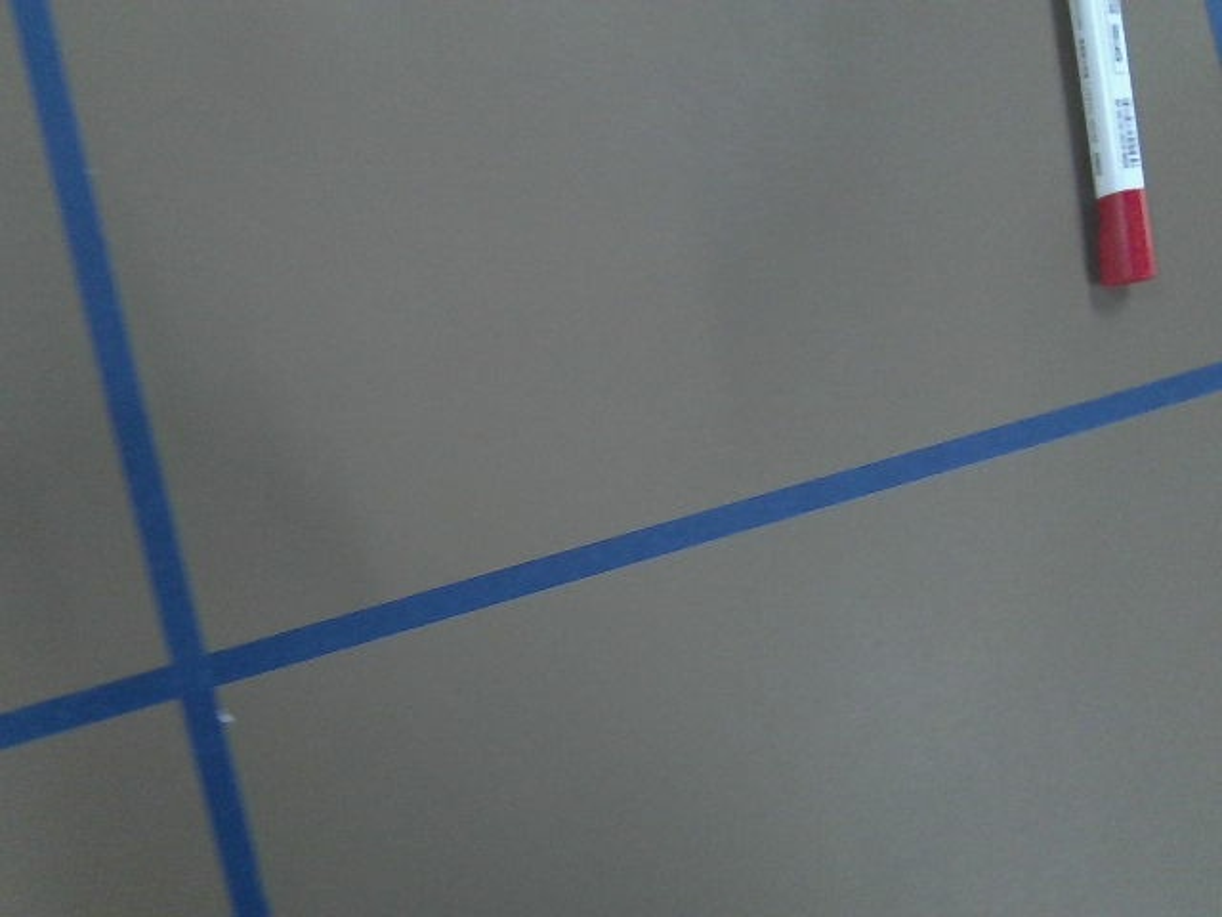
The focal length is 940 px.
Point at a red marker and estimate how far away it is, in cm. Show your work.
Location: (1127, 243)
Opposite edges: (1091, 143), (1138, 138)
Size in the image = √((1138 − 1091)² + (143 − 138)²) = 47 px
Real size ≈ 1.8 cm
Depth = focal length × real size ÷ size in the image = 940 × 1.8 ÷ 47 = 36.0 cm
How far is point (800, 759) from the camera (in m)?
0.31
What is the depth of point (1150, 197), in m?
0.34
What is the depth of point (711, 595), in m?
0.31
